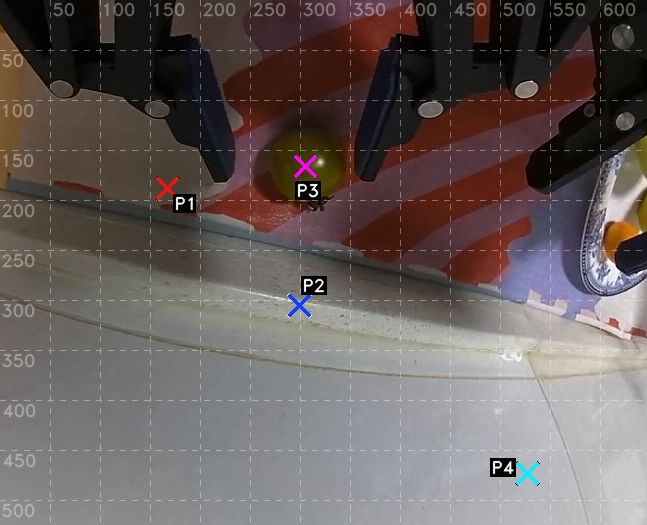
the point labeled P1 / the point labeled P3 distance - 5.8 cm.
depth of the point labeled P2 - 13.0 cm.
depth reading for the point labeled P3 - 11.5 cm.
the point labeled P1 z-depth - 12.4 cm.
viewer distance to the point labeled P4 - 11.6 cm.
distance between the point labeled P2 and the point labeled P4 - 13.9 cm.
